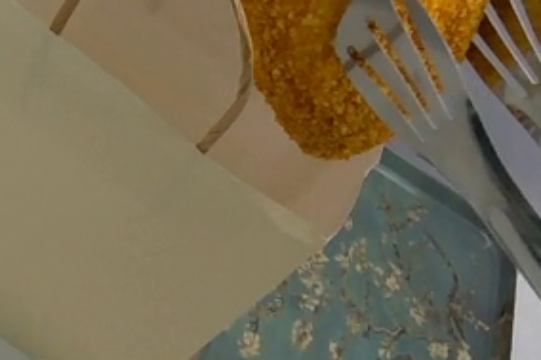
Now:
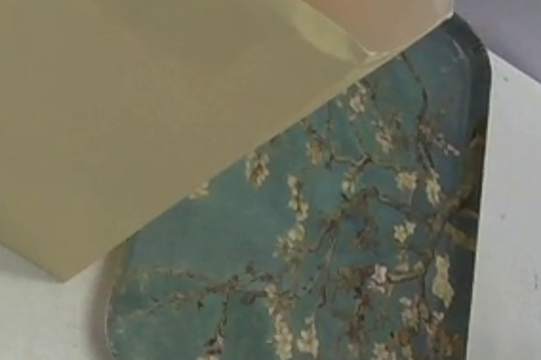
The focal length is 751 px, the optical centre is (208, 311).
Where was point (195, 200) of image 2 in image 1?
[246, 359]
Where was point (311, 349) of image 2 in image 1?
out of view
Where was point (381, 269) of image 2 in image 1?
out of view
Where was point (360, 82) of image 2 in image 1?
[395, 265]
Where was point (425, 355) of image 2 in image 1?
out of view
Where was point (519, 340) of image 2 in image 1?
out of view
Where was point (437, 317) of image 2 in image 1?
out of view
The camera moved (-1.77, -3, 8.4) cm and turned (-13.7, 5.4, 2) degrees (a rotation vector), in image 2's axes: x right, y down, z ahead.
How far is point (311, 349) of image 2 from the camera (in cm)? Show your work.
Match in image 1: out of view, so can't triangulate
Depth ≈ 54.7 cm
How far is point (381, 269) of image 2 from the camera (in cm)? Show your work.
Match in image 1: out of view, so can't triangulate
Depth ≈ 59.9 cm
